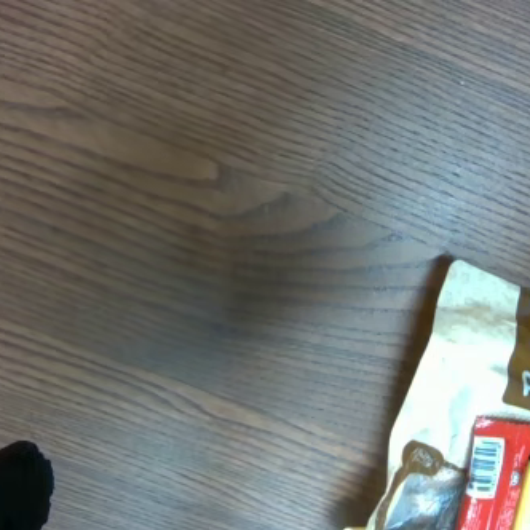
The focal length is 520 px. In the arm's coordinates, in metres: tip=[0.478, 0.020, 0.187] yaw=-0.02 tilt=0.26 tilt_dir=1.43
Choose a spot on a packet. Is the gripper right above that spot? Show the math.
Packet: pixel (529, 361)
Going straight down, the gripper lands at: (301, 281)
Error right in the picture ≈ 0.116 m
Error up in the picture ≈ -0.036 m
Picture right, in the arm's axes = (cos(yaw), sin(yaw)) = (cos(-0.02), sin(-0.02)) = (1.000, -0.020)
Picture up, in the arm's axes = (-sin(yaw), cos(yaw)) = (0.020, 1.000)
Move = error right × picture right + error up × picture up = 0.116 × (1.000, -0.020) + (-0.036) × (0.020, 1.000) = (0.115, -0.038) m
New position = tip + move = (0.478, 0.020) + (0.115, -0.038) = (0.593, -0.018) m
Length of the move = √(0.115² + (-0.038)²) = 0.121 m
Lined up (within 0.02 m)? 0.121 ≥ 0.02, so no
